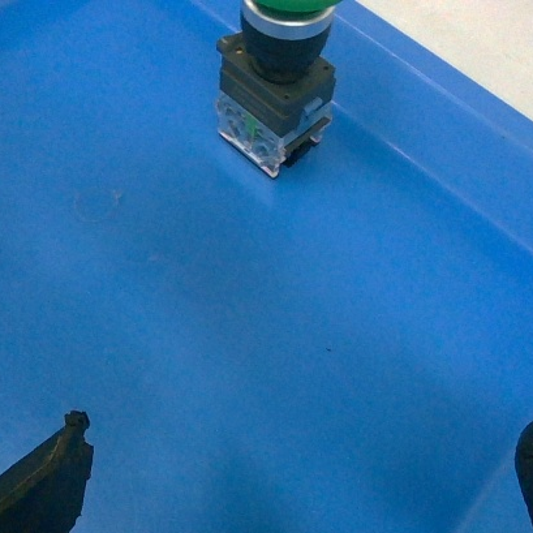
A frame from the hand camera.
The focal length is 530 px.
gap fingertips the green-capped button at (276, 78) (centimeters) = 12.5
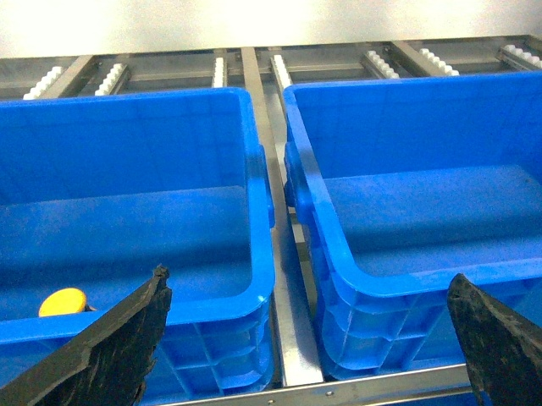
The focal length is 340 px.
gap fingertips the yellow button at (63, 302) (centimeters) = 29.0
